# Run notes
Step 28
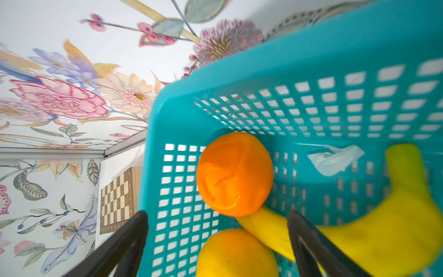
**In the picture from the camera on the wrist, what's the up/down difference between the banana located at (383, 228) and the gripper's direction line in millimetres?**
down: 5 mm

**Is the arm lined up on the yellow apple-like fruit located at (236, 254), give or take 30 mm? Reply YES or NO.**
NO

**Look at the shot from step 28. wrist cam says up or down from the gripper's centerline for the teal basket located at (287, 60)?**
up

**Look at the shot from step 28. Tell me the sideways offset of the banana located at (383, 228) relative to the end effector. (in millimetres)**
right: 104 mm

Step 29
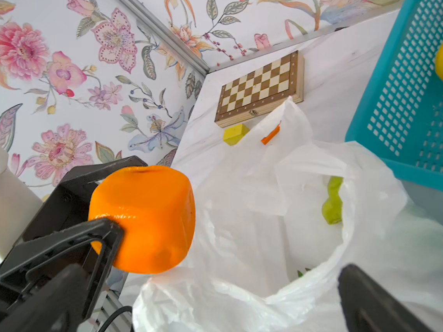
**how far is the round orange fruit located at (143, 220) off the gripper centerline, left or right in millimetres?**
left: 38 mm

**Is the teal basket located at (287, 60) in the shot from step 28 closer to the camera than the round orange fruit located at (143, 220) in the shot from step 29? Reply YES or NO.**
YES

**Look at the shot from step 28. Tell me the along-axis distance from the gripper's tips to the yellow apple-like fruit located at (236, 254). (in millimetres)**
10 mm

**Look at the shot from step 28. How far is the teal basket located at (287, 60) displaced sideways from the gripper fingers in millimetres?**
right: 35 mm

